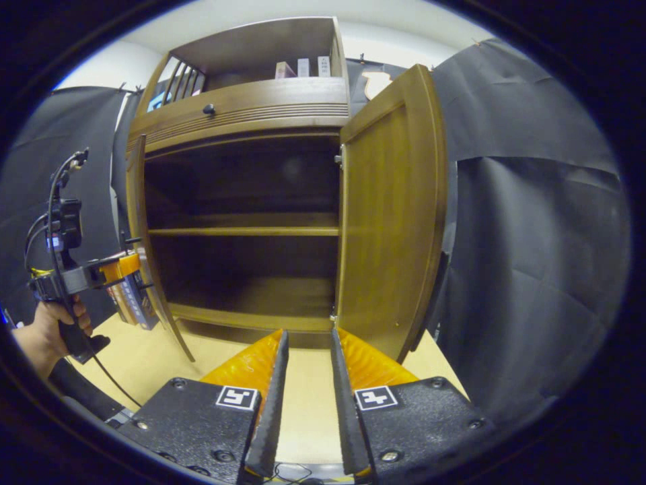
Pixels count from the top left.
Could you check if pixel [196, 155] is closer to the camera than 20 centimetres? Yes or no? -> No
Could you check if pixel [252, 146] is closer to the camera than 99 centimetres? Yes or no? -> Yes
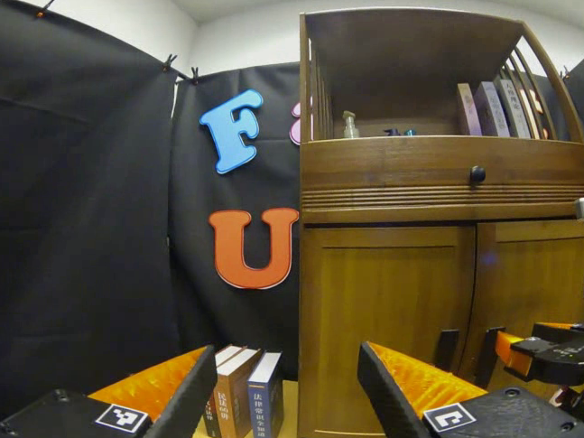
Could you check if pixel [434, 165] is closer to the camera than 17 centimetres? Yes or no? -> No
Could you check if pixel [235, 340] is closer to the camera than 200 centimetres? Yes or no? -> Yes
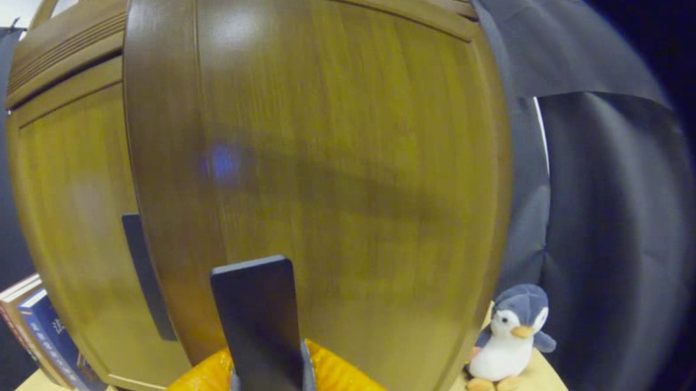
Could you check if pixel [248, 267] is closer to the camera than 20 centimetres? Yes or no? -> Yes
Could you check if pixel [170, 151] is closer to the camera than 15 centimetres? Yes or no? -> Yes
